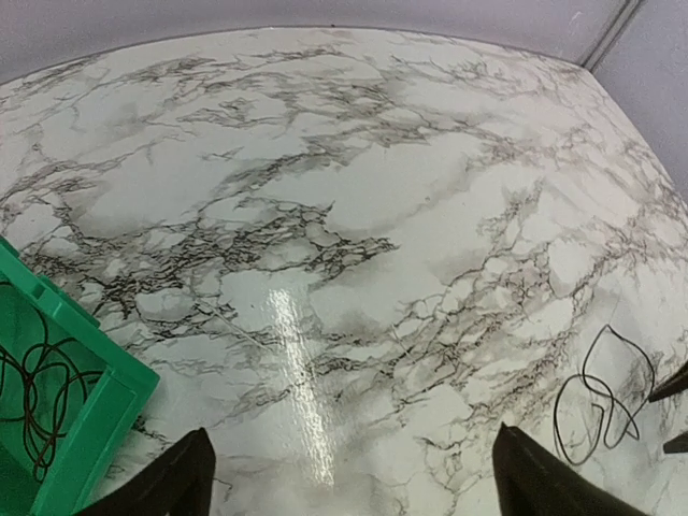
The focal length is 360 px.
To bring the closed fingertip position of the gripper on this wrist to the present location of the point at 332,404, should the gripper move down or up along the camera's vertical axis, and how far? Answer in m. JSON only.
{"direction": "down", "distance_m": 0.029}

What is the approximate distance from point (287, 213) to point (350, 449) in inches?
6.46

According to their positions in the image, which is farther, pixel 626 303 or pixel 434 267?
pixel 626 303

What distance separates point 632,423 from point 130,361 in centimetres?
37.5

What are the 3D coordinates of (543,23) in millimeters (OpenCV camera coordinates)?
(335, -420, 472)

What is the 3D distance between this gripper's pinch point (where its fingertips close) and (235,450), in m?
0.122

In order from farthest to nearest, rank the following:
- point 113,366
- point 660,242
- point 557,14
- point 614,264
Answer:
point 557,14 → point 660,242 → point 614,264 → point 113,366

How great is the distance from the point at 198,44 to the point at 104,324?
1.051ft

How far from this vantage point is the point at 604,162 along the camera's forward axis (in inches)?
15.24

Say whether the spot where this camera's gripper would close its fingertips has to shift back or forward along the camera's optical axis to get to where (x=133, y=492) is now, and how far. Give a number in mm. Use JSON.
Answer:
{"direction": "back", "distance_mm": 35}

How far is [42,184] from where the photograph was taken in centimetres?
22.6

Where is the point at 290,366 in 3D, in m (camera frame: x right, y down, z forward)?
(-0.036, 0.060, 0.209)

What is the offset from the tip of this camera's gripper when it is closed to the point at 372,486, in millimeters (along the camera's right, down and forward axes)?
(12, 76, 92)

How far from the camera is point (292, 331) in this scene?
8.63 inches

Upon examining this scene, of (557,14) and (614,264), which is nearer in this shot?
(614,264)

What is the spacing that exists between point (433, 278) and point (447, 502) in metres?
0.153

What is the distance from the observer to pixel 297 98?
314mm

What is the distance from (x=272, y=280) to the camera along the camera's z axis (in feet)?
0.760

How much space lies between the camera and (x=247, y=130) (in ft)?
0.936

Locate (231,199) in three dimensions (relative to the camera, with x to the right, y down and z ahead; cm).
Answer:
(-8.7, -4.8, 25.3)

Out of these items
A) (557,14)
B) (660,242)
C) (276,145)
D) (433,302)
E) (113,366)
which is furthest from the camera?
(557,14)

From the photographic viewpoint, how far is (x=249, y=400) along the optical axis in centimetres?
19.5

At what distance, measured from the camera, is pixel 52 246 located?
0.678 ft

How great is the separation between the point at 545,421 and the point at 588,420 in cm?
4.7

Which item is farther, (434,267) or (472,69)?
(472,69)

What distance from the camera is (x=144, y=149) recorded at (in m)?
0.259

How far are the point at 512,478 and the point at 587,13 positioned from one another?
29.45 inches
